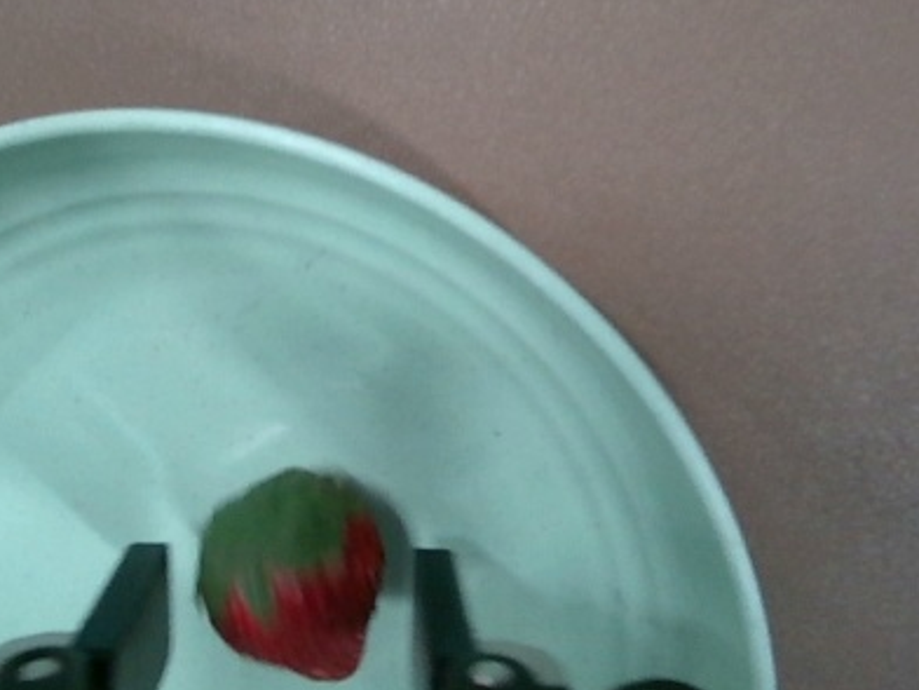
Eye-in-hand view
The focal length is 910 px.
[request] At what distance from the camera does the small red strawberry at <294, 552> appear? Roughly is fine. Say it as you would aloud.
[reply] Fifteen centimetres.
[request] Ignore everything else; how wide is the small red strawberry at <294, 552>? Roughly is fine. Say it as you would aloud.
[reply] Three centimetres.
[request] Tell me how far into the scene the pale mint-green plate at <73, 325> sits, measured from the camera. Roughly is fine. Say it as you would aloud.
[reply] Seventeen centimetres.
